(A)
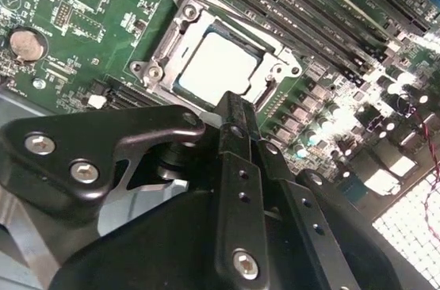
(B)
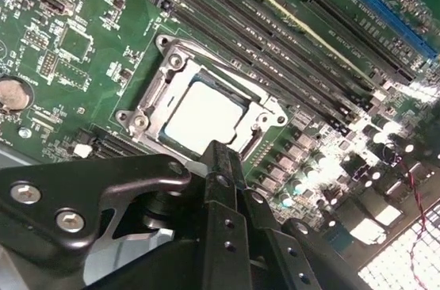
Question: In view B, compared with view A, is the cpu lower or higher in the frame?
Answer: Lower.

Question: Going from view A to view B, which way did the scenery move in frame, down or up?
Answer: Down.

